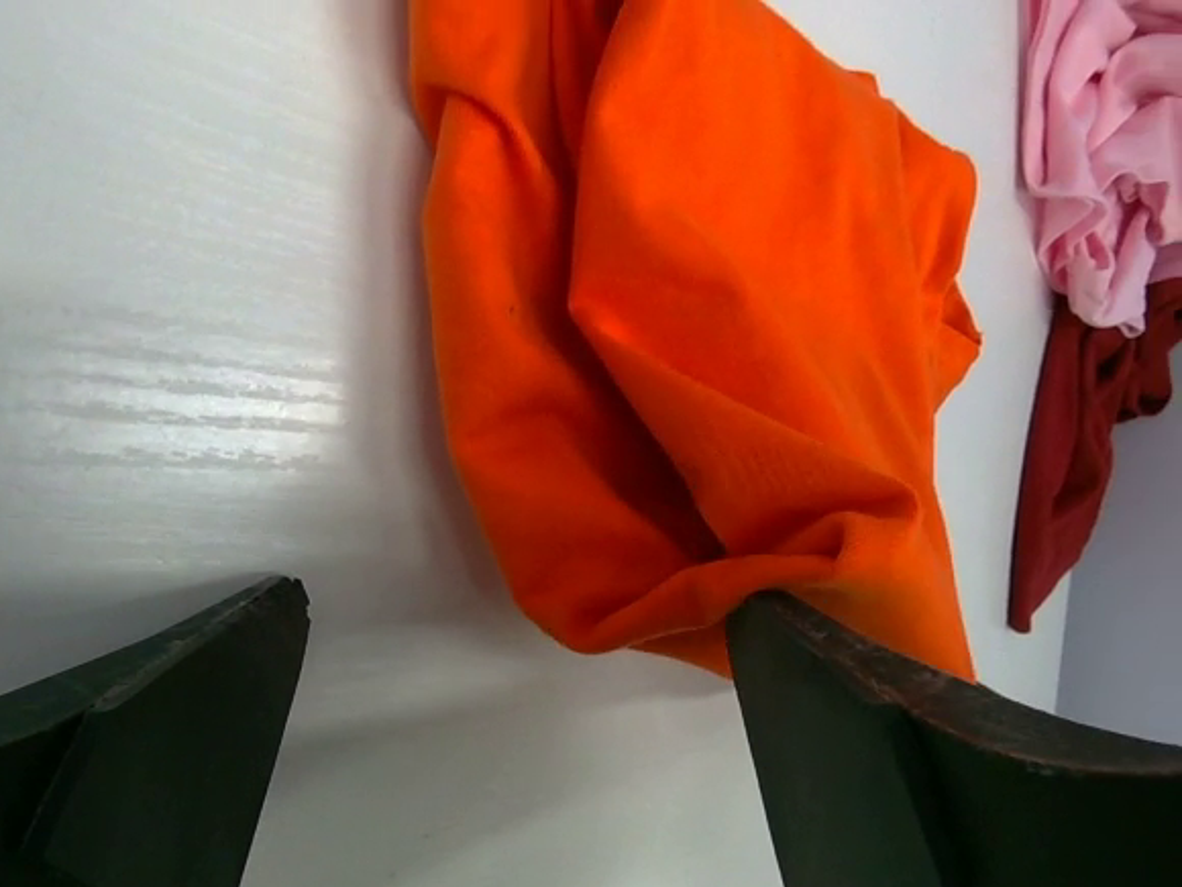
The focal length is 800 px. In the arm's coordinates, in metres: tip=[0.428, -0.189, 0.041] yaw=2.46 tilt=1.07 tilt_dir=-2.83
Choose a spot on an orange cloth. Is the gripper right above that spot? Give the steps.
Orange cloth: at (695, 239)
Going straight down, the gripper lands at: (414, 571)
Error right in the picture ≈ 0.039 m
Error up in the picture ≈ 0.068 m
Picture right, in the arm's axes = (cos(yaw), sin(yaw)) = (cos(2.46), sin(2.46)) = (-0.777, 0.630)
Picture up, in the arm's axes = (-sin(yaw), cos(yaw)) = (-0.630, -0.777)
Move = error right × picture right + error up × picture up = 0.039 × (-0.777, 0.630) + 0.068 × (-0.630, -0.777) = (-0.073, -0.028) m
Goal = tip + move = (0.428, -0.189) + (-0.073, -0.028) = (0.355, -0.217) m
Length of the move = √((-0.073)² + (-0.028)²) = 0.078 m
Lined up (within 0.02 m)? 0.078 ≥ 0.02, so no
